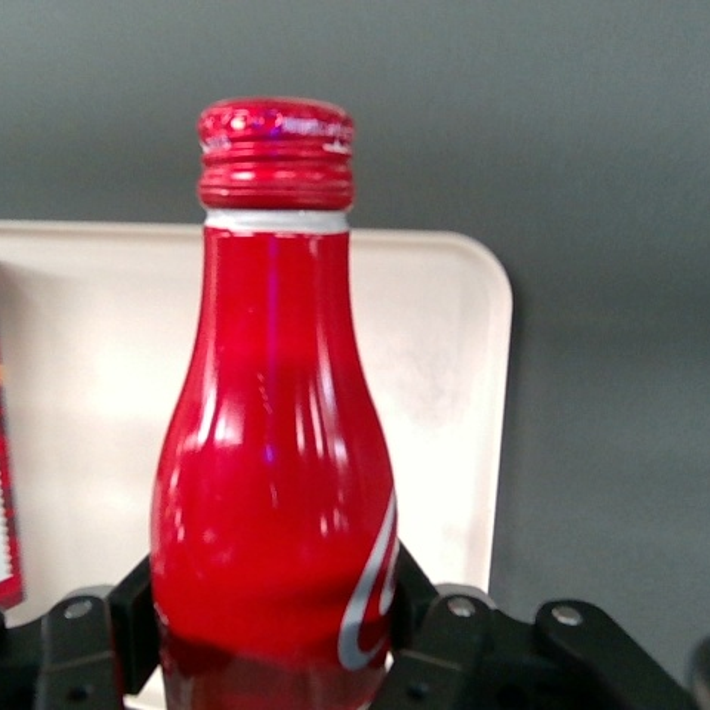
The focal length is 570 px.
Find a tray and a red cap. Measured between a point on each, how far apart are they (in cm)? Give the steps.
Tray: pixel (95, 299), depth ≈ 33.5 cm
Red cap: pixel (277, 154), depth ≈ 9.1 cm
Gap in the image plane ≈ 12.2 cm
Depth gap = 33.5 - 9.1 = 24.4 cm
Distance = sqrt(gap in the image plane^2 + depth gap^2) = sqrt(12.2^2 + 24.4^2) = 27.3 cm
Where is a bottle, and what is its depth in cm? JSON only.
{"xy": [272, 516], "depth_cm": 9.7}
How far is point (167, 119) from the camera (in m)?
0.326
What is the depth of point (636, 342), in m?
0.273
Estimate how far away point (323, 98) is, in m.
0.310
